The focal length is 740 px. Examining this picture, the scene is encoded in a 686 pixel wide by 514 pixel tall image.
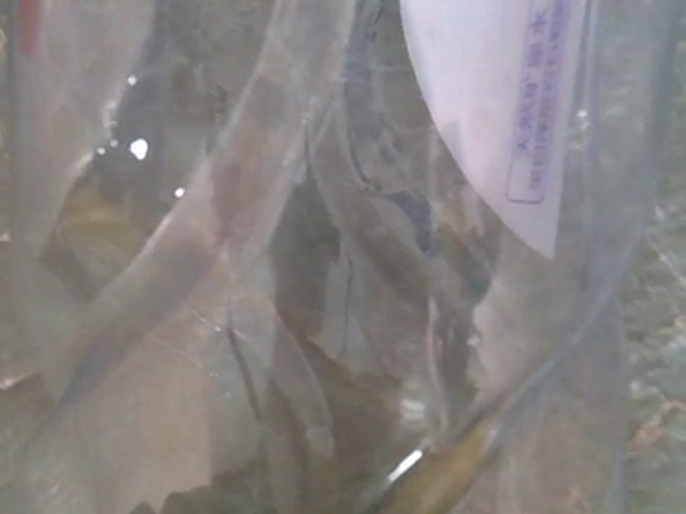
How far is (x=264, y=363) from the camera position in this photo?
0.098 meters

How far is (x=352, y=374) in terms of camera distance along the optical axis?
0.097m

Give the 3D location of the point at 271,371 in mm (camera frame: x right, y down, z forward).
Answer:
(-10, 15, 98)

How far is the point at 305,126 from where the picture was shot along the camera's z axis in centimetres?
10.0

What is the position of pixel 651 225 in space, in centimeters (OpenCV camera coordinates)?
(3.9, -0.4, 9.7)

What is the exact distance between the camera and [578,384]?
0.318 ft

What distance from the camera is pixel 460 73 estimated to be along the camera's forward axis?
97mm

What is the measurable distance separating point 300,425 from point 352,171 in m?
0.034

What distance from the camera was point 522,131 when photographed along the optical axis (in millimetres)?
96

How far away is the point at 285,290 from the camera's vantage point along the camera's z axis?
0.098 m

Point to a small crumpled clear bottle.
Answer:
(307, 316)

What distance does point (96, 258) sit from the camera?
4.13 inches

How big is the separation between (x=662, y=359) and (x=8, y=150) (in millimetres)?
97

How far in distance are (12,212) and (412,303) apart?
0.062m

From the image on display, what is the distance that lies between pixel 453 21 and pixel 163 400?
2.50 inches
